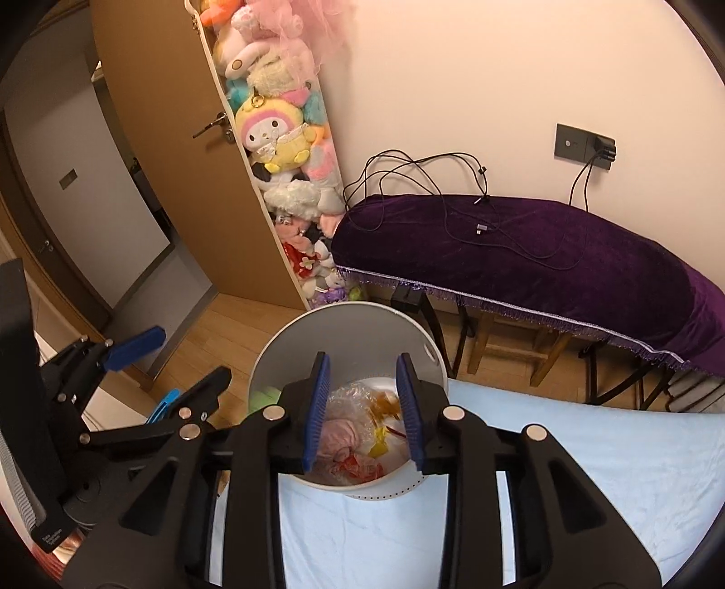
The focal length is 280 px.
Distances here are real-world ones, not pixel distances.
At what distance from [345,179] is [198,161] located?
614mm

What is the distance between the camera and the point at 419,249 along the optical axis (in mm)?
632

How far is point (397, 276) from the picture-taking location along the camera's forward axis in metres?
0.677

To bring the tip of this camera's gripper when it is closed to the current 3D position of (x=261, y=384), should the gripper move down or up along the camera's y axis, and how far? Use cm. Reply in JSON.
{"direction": "down", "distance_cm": 7.6}

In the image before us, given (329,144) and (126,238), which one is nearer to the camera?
(329,144)

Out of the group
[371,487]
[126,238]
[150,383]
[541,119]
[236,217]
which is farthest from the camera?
[126,238]

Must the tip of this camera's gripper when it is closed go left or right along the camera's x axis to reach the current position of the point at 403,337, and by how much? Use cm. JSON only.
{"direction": "right", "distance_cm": 5.1}

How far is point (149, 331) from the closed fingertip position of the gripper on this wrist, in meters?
0.159

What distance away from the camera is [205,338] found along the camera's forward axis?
143.6 centimetres

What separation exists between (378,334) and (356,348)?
59 mm

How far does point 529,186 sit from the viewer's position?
2.022 ft

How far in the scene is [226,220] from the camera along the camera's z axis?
3.576 feet

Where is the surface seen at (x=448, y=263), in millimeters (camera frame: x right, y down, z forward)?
(190, -63, 596)

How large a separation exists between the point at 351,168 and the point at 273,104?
0.368 meters

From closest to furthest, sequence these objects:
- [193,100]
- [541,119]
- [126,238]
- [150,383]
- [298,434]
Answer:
[298,434]
[541,119]
[193,100]
[150,383]
[126,238]

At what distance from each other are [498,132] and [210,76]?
2.788 ft

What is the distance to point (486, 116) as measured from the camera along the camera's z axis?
0.540 metres

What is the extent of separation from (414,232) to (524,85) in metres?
0.481

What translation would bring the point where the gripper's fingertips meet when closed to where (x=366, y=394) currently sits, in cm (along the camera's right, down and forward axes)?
(0.7, 14.8, 35.0)

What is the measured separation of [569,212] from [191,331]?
1.916 m

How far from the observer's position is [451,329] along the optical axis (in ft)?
3.749

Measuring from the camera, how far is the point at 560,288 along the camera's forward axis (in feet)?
1.600

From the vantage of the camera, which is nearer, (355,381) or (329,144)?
(355,381)

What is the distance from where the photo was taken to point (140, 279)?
2045mm

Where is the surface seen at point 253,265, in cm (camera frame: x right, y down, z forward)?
(-52.5, -12.9, 126.3)

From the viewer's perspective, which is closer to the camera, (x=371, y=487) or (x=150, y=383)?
(x=371, y=487)

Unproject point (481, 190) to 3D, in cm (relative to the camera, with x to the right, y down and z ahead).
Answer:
(32.6, -28.0, 67.8)
